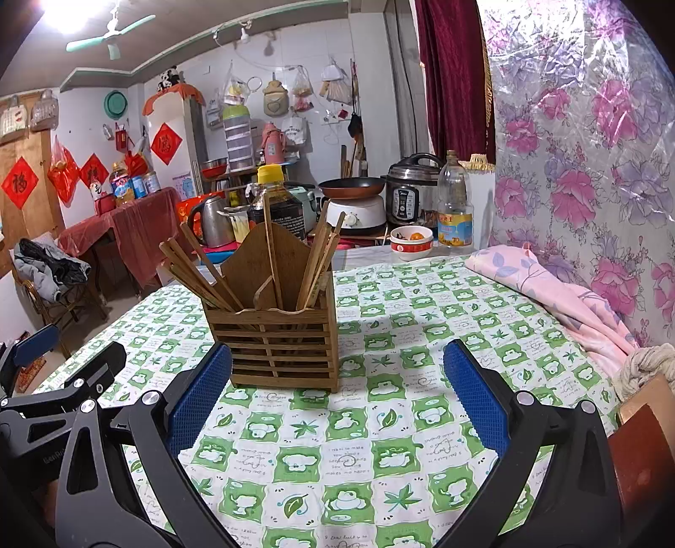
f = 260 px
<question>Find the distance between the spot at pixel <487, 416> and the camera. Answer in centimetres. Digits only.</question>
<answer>6.5</answer>
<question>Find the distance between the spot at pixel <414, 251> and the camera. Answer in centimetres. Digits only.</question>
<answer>65.4</answer>
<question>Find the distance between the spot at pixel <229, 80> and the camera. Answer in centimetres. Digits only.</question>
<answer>193.7</answer>
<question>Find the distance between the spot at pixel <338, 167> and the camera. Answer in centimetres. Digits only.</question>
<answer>235.3</answer>
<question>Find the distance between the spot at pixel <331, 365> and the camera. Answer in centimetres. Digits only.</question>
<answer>27.9</answer>
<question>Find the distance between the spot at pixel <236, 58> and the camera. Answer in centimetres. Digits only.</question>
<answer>182.5</answer>
